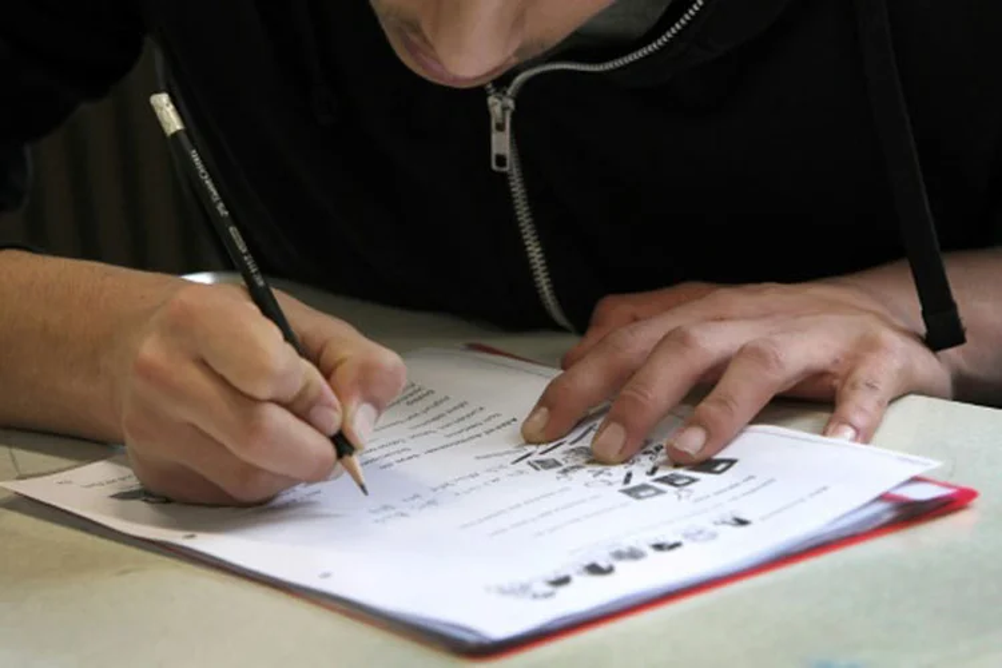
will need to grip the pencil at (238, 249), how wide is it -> 0.7 centimetres.
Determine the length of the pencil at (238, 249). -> 17.0 centimetres.
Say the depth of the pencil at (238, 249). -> 77.1 centimetres.
